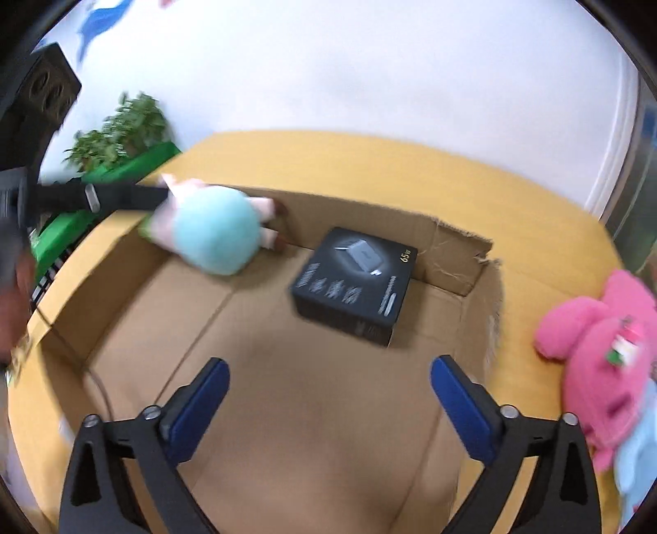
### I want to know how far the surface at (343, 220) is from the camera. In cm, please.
26.2 centimeters

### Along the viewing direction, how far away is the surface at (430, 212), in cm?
35.4 centimeters

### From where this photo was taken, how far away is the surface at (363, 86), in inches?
19.8 inches

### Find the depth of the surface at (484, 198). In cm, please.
38.7 centimeters

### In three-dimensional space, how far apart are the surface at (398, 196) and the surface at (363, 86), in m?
0.393 meters

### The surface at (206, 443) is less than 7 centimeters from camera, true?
Nope

